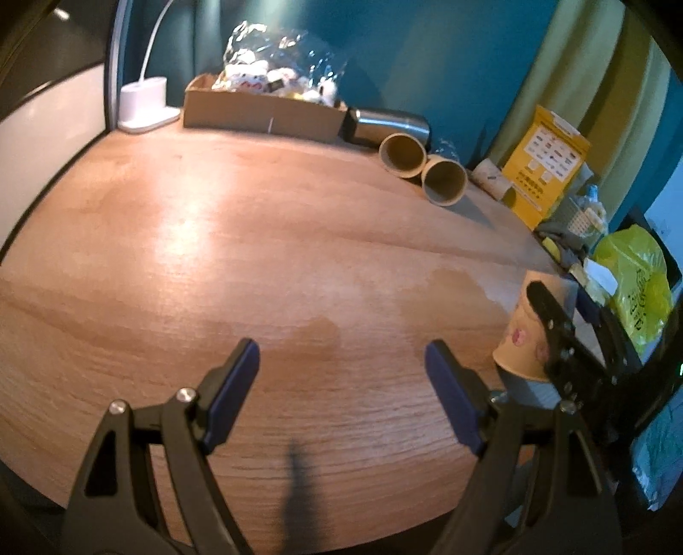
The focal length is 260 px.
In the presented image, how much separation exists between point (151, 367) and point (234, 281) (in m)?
0.08

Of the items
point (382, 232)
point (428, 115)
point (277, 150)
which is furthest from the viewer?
point (428, 115)

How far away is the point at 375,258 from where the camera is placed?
0.789ft

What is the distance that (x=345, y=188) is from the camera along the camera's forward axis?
307 millimetres

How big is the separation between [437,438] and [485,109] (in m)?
0.66

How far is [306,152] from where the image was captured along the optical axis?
0.34m

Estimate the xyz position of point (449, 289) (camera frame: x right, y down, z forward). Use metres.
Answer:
(0.112, 0.011, 0.247)

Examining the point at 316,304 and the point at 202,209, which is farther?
the point at 202,209

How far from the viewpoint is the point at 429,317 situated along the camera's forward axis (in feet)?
0.70

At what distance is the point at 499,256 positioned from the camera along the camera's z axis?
1.100 ft

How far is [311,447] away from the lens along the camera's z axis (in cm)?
12.4

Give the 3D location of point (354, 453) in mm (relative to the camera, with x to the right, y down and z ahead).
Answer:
(9, 102, 128)

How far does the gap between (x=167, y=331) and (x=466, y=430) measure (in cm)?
16.4

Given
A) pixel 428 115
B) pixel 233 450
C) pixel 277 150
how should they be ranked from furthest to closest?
1. pixel 428 115
2. pixel 277 150
3. pixel 233 450

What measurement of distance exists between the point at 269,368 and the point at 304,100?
384 mm

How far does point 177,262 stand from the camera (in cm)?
16.9

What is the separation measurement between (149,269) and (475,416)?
8.19 inches

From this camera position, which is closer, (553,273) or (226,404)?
(226,404)

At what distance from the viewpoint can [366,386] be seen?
15.9cm

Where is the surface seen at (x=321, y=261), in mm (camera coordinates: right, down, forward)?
(-14, -15, 217)

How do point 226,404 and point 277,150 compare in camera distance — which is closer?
point 226,404

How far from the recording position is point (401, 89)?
429 mm

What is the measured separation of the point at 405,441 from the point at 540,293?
14.2cm
